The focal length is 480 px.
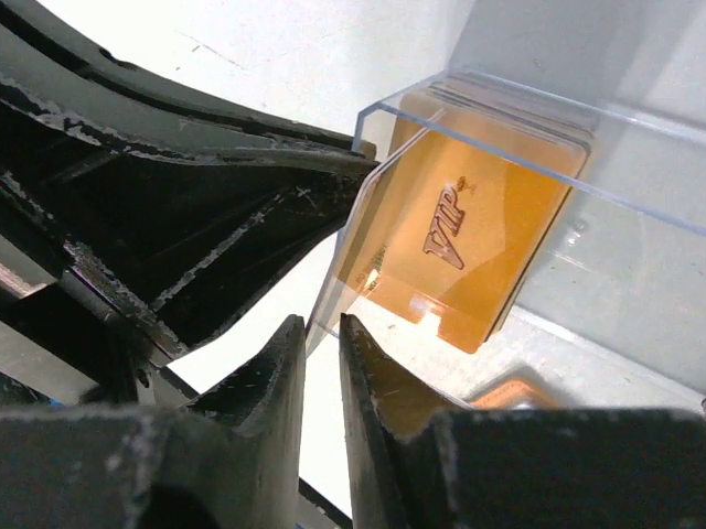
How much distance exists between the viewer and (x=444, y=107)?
0.469 ft

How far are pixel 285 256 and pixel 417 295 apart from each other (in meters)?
0.064

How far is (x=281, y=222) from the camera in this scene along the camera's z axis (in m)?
0.133

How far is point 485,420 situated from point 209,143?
0.086m

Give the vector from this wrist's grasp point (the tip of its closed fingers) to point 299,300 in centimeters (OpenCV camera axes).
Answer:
(-2.3, 0.4, 13.8)

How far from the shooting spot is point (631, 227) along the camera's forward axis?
174 millimetres

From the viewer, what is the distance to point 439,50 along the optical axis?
0.176 m

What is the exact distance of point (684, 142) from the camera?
15.4 centimetres

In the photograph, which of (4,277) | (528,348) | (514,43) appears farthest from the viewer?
(528,348)

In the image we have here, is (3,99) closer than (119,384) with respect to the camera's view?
Yes

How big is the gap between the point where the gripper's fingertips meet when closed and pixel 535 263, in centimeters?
9.9

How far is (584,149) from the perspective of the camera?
0.455ft

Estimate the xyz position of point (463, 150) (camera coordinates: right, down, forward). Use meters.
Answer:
(0.033, -0.034, 0.145)

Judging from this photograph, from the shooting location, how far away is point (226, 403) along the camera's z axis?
3.05 inches

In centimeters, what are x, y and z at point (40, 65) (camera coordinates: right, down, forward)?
(-5.3, -3.4, 7.6)

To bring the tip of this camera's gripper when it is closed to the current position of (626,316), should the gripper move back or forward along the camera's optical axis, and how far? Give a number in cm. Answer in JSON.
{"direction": "forward", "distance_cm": 4.1}

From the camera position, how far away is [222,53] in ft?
0.742

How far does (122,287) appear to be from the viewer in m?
0.102

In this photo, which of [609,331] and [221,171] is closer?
[221,171]

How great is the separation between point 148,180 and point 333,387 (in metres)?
0.238

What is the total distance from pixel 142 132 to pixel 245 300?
0.197 feet

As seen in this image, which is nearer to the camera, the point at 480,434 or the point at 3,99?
the point at 480,434

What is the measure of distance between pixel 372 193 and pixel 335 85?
79mm

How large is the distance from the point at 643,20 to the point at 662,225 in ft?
0.218

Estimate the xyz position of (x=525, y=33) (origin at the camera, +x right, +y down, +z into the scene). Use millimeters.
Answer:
(57, -77, 160)

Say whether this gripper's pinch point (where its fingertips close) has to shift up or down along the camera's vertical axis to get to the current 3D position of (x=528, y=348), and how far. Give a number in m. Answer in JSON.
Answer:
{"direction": "down", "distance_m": 0.021}

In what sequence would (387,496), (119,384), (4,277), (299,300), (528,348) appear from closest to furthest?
1. (387,496)
2. (4,277)
3. (119,384)
4. (528,348)
5. (299,300)
